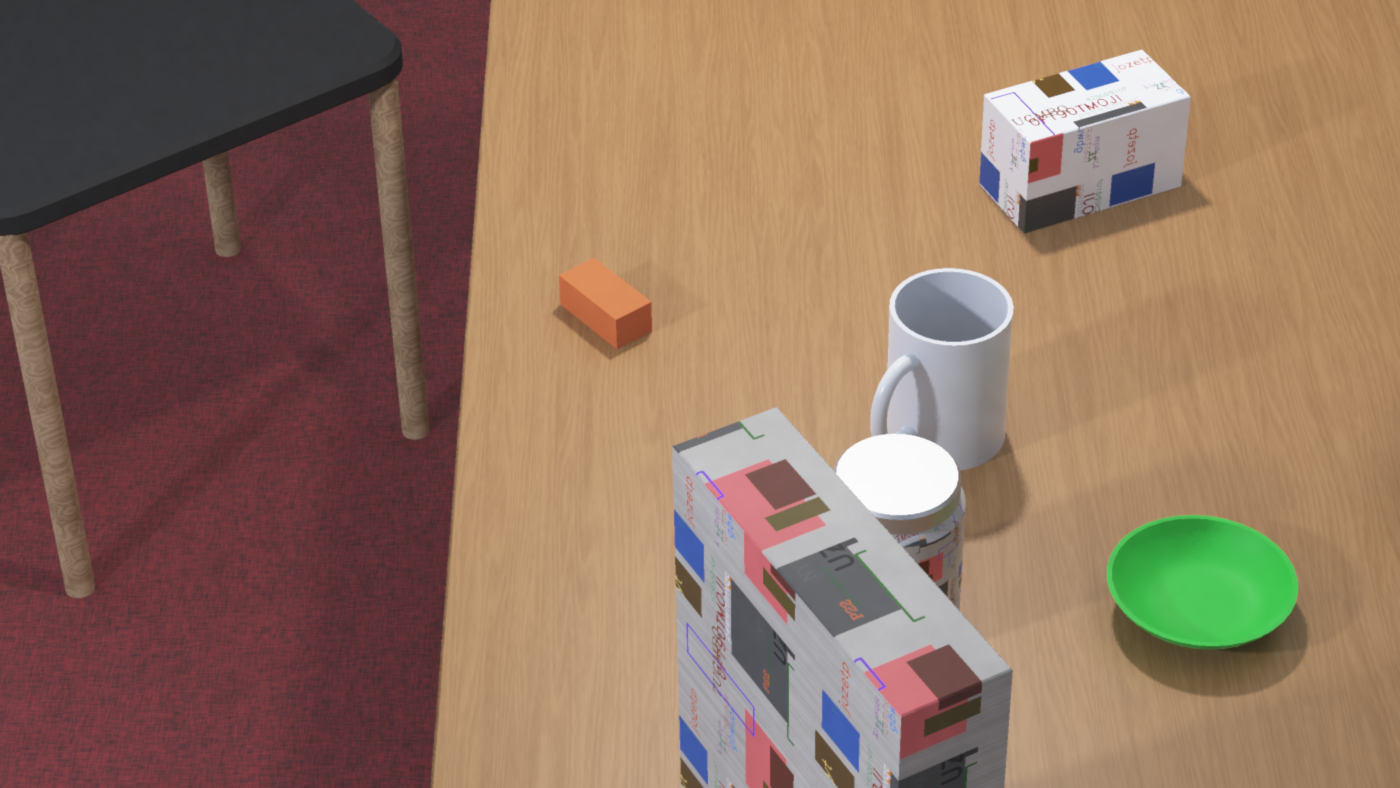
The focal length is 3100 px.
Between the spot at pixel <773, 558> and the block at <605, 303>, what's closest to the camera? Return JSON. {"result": "spot at pixel <773, 558>"}
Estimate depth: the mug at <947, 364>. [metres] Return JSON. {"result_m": 1.84}
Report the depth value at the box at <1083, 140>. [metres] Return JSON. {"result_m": 2.05}
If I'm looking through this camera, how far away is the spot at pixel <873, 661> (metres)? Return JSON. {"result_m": 1.32}
